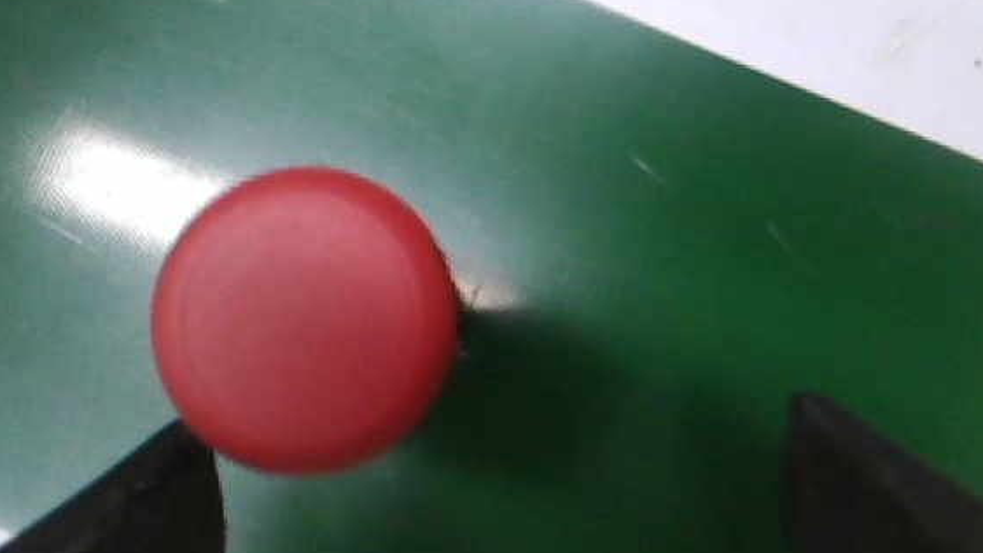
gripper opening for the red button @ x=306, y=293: 2.9 centimeters
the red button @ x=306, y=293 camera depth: 8.3 centimeters
